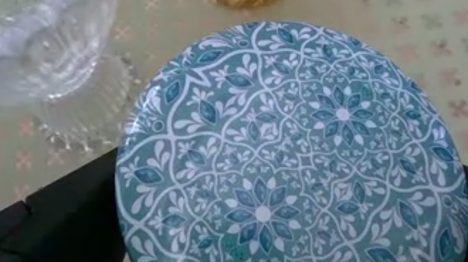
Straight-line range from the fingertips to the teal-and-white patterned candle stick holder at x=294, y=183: 35 mm.
